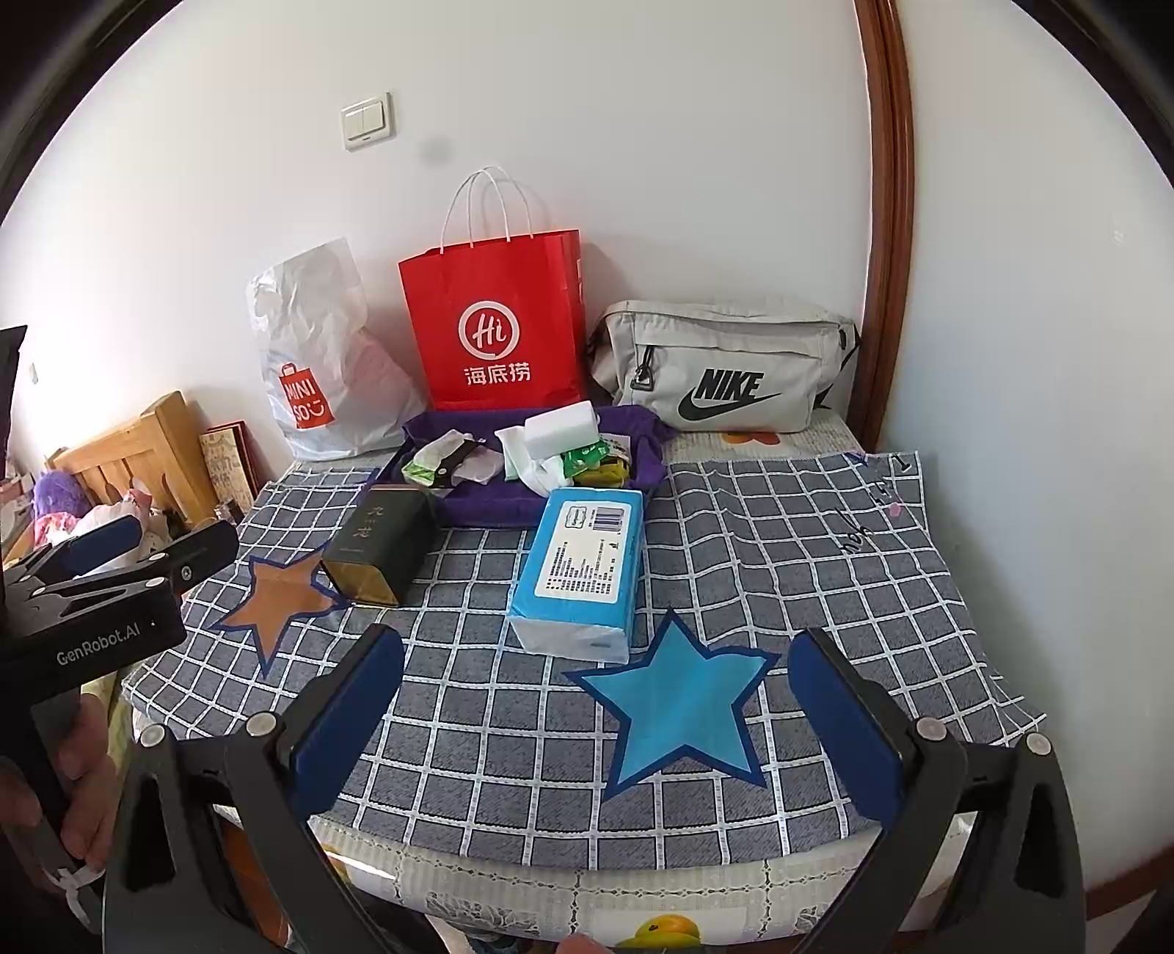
If the true camera distance of the blue pack were mistakenly recorded as the distance of the white sponge block at (564, 428), would the recorded value for the white sponge block at (564, 428) be too high or too low? Answer in JSON. Answer: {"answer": "too low"}
At the same range, which of the white Nike bag at (703, 365) or the blue pack would return more points to a depth camera? Answer in JSON. Answer: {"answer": "the white Nike bag"}
Is the arm more likely to bump nearby things while moving the blue pack than while moving the white Nike bag at (703, 365)? Answer in JSON. Answer: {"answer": "no"}
